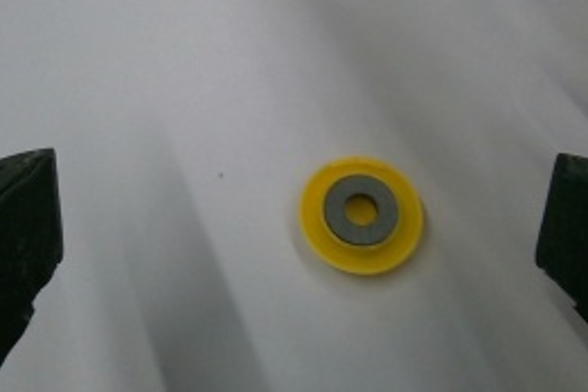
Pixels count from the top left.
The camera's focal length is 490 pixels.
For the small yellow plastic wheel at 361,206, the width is 29 millimeters.
